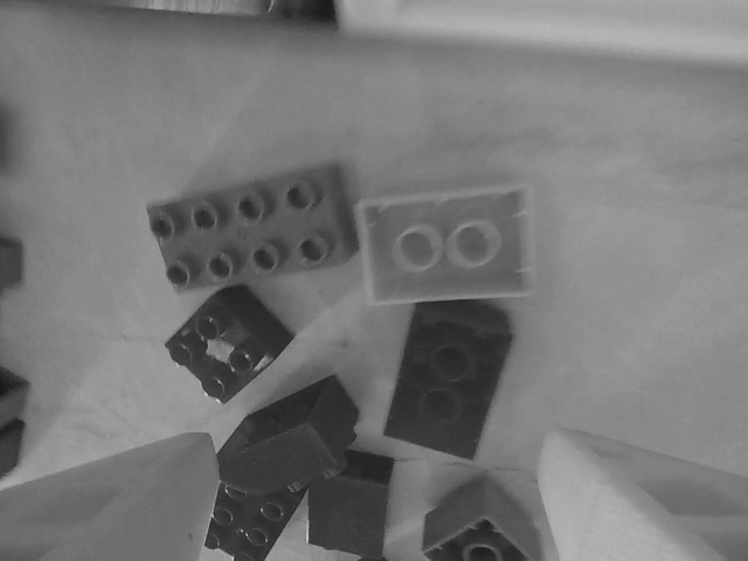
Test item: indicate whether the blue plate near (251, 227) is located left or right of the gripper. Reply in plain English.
I'm going with left.

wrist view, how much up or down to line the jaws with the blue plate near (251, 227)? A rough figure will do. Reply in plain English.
Looks like 24 millimetres up.

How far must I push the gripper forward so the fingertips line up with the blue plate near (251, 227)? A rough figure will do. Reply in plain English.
69 millimetres in the pointing direction.

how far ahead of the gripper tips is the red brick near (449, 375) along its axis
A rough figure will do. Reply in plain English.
Around 48 millimetres to go.

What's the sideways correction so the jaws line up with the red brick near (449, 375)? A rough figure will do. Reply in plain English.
Maybe 23 millimetres to the right.

